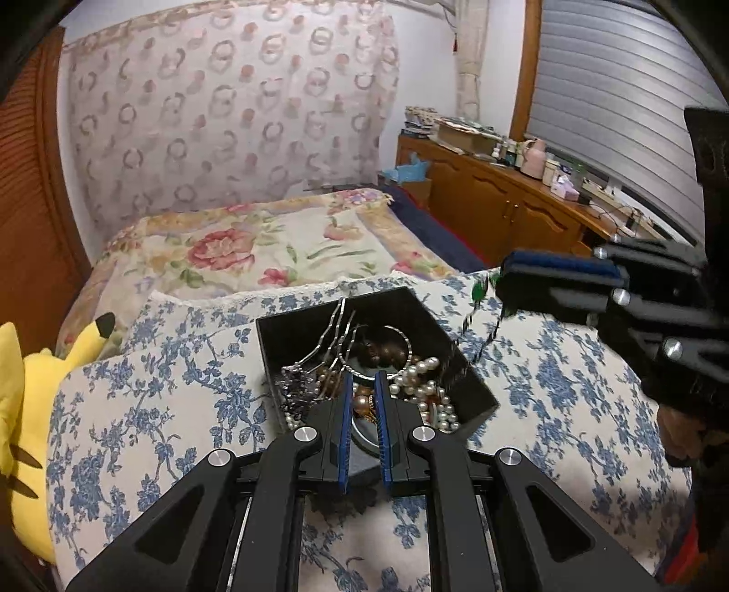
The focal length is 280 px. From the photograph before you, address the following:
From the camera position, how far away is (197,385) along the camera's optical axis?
8.15 inches

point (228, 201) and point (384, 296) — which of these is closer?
point (384, 296)

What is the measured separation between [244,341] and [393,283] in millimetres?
508

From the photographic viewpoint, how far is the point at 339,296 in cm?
70.5

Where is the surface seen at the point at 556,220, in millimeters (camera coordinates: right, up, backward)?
(900, 420, -1039)

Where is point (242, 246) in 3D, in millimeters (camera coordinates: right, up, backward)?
(-424, 221, -896)

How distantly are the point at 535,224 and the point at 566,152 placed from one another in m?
0.677

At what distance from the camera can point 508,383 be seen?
23.7 centimetres

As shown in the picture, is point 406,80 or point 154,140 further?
point 406,80

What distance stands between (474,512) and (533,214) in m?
1.458

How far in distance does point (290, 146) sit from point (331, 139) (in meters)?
0.291

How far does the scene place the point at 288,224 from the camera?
40.96 inches

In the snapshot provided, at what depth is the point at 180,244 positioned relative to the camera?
891mm

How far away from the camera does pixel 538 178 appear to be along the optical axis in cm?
125.0

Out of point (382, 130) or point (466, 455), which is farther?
point (382, 130)

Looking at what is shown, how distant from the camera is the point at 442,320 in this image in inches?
11.59

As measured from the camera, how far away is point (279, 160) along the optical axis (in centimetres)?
166.0
